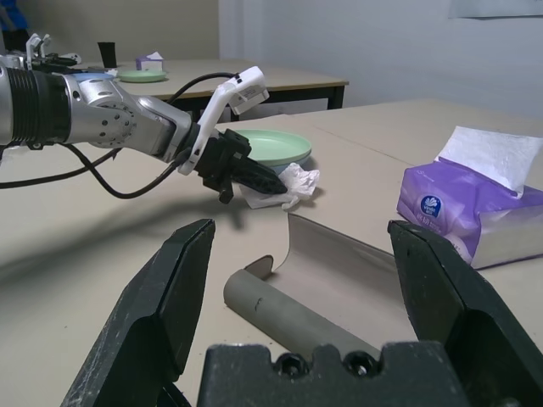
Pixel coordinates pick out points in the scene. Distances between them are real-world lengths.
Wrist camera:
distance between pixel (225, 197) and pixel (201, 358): 18.2 centimetres
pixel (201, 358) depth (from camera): 22.0 centimetres
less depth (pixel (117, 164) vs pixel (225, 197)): pixel (225, 197)
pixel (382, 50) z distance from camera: 176.5 centimetres
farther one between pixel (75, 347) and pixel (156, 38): pixel (156, 38)
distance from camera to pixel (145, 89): 121.2 centimetres
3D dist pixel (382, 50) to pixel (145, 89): 124.7 centimetres
